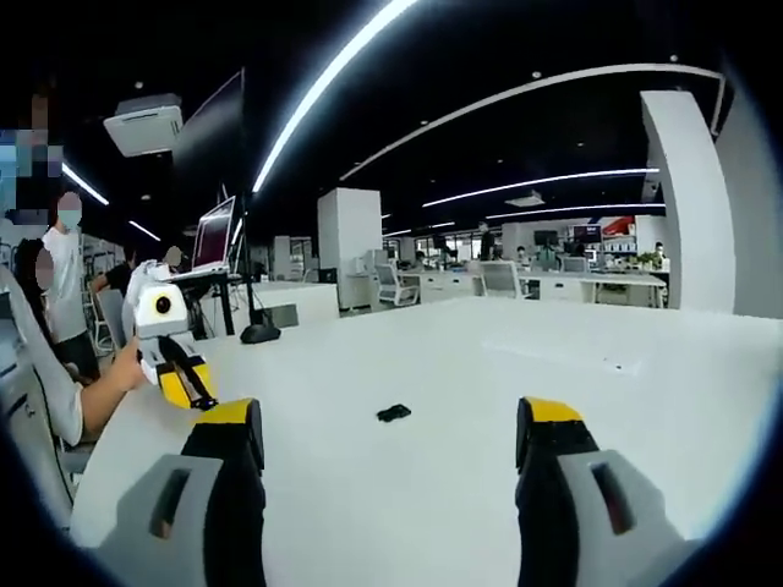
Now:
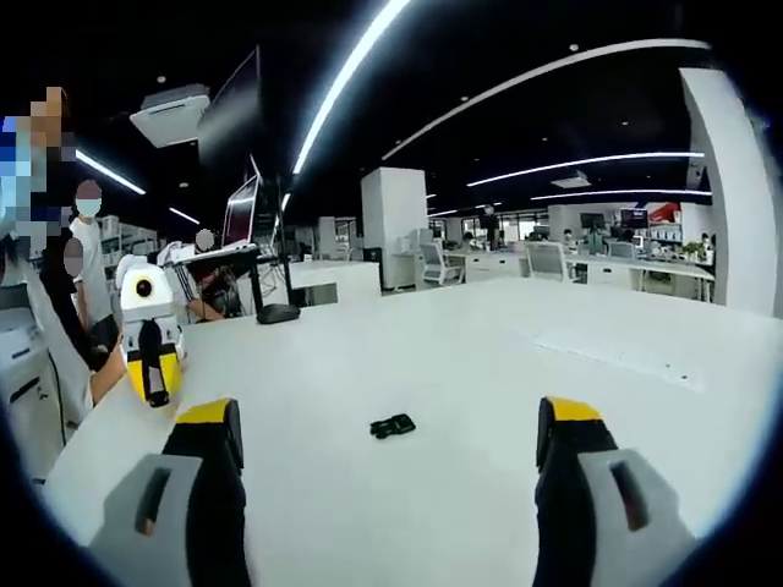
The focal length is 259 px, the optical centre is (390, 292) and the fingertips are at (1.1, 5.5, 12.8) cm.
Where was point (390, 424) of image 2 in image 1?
[392, 411]
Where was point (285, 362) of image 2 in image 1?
[273, 378]
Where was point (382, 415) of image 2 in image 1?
[383, 407]
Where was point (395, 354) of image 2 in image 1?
[378, 365]
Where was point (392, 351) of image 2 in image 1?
[374, 364]
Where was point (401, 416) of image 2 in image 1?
[398, 406]
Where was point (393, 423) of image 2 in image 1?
[394, 410]
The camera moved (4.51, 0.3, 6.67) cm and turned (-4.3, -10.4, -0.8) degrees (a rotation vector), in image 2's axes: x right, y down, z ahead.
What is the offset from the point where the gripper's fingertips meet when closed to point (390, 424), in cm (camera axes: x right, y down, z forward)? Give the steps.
Match in image 1: (392, 411)
Lens distortion: small
Without the rotation = (392, 411) rotated by (4.3, 10.4, 0.8) degrees = (437, 390)
Disparity in x = 437 − 390 = 47 px
Pixels from centre = 437 − 390 = 47 px
Depth = (focal length × move right − pixels from centre × move ahead) / disparity = (259 × 4.51 − 47 × 6.67) / 47 = (1168.09 − 313.49) / 47 = 854.6 / 47 = 18.2 cm
Right of the camera ≈ 0.0 cm
Down from the camera ≈ 10.3 cm
From the fingertips = (right, down, depth) − fingertips = (0.0, 10.3, 18.2) − (1.1, 5.5, 12.8) = (-1.1, 4.8, 5.4) cm
If I closed now, would that point be between the fingertips? no
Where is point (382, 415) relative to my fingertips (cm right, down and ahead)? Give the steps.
Match in image 1: (383, 407)
Lens distortion: small
Without the rotation = (383, 407) rotated by (4.3, 10.4, 0.8) degrees = (428, 386)
Disparity in x = 428 − 382 = 46 px
Pixels from centre = 428 − 390 = 38 px
Depth = (focal length × move right − pixels from centre × move ahead) / disparity = (259 × 4.51 − 38 × 6.67) / 46 = (1168.09 − 253.46) / 46 = 914.63 / 46 = 19.9 cm
Right of the camera ≈ -0.7 cm
Down from the camera ≈ 10.3 cm
From the fingertips = (right, down, depth) − fingertips = (-0.7, 10.3, 19.9) − (1.1, 5.5, 12.8) = (-1.8, 4.8, 7.1) cm
If I closed now, would that point be between the fingertips? no
